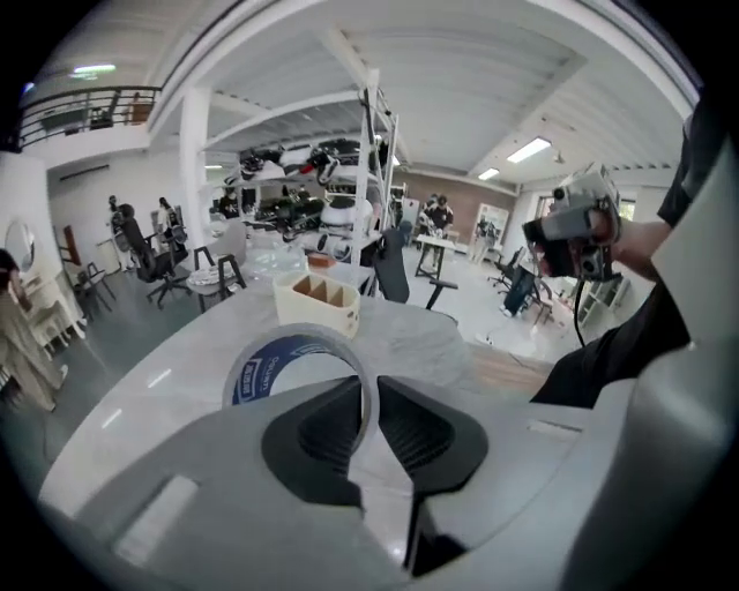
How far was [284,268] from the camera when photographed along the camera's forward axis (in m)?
1.611

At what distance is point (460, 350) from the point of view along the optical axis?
1.179 feet

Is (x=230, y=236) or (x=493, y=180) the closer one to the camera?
(x=230, y=236)

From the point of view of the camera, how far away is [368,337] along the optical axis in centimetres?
37.8

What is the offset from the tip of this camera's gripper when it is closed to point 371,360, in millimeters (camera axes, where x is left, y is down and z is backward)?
(5, 78, -213)

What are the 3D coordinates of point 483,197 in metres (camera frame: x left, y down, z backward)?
(-3.691, -3.087, -4.678)

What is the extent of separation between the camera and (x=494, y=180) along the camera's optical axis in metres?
4.314

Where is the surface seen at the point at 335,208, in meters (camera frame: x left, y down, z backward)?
(0.218, -0.537, -1.035)

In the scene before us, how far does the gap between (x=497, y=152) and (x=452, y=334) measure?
14.052 ft

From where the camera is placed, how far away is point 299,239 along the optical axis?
1094mm

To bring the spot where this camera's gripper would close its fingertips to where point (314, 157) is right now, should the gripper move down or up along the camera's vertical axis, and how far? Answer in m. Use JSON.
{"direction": "up", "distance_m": 0.811}

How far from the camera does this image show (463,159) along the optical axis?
12.164ft

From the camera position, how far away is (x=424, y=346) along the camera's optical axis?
36.3 centimetres

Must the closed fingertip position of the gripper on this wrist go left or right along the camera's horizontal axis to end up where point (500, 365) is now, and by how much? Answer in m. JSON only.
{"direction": "right", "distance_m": 1.310}

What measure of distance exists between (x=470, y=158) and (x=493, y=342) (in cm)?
455.2

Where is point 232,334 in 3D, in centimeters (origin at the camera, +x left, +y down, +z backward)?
(31.4, 9.6, -33.5)

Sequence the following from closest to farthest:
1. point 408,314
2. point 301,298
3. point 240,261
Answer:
1. point 301,298
2. point 408,314
3. point 240,261

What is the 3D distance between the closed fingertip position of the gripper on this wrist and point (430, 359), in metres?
0.264

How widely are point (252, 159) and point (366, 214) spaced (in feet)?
3.279

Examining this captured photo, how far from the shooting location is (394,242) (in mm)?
1196

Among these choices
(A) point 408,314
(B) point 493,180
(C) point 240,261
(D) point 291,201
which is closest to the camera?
(A) point 408,314

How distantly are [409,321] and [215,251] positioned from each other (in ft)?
5.561

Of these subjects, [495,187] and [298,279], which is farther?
[495,187]

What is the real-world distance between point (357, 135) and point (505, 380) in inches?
101.08

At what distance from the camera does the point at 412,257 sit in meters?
4.613

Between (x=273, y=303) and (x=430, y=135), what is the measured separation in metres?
4.415

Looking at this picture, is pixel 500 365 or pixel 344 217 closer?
pixel 344 217
